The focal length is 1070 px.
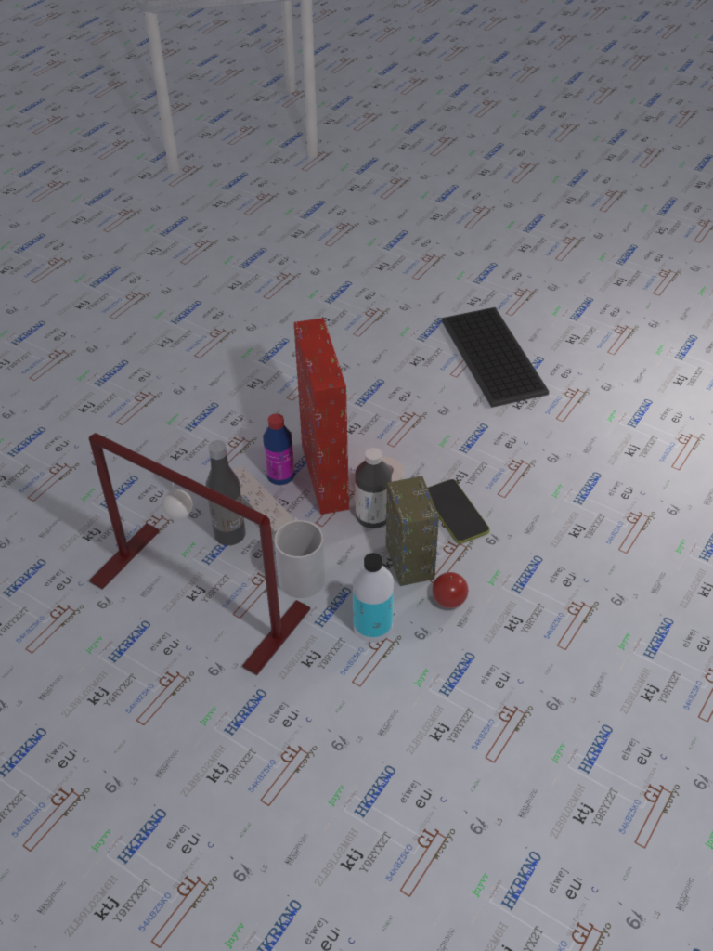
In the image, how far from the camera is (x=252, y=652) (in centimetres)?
181.6

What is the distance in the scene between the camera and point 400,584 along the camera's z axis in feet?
6.295

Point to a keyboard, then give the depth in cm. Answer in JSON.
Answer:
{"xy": [494, 357], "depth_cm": 232.7}

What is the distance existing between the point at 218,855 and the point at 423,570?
60.2 centimetres

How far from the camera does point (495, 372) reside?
229.4 cm

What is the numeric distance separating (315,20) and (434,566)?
233.2 centimetres

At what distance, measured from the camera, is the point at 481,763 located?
5.519ft

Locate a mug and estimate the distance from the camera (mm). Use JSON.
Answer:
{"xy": [300, 569], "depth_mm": 1848}

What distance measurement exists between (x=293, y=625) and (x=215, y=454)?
1.062 ft

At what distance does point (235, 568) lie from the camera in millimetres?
1954

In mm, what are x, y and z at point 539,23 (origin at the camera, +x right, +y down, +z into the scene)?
(597, -1471, 3493)

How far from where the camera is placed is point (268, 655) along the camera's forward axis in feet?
5.942

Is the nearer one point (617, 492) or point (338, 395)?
point (338, 395)

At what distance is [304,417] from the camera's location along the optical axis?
2038mm

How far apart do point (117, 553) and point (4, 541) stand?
0.736ft

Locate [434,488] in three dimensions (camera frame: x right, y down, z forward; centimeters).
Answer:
(15.2, 2.6, 207.4)

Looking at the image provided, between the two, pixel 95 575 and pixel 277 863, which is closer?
pixel 277 863

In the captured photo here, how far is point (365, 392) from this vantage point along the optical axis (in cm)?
227.8
